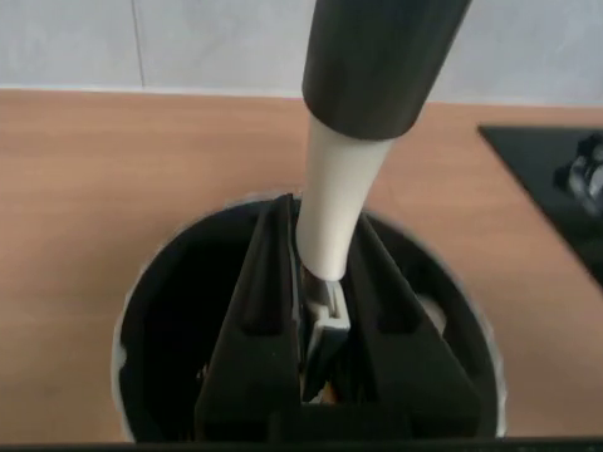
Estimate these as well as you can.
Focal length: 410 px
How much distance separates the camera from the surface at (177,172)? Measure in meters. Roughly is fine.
around 0.48 m
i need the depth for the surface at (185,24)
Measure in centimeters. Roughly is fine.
around 56 cm
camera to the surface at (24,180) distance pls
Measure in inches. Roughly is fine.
around 17 in
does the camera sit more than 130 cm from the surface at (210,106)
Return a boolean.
false
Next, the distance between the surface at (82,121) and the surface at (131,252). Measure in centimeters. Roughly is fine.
around 23 cm
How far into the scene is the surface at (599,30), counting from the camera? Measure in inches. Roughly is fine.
around 28 in
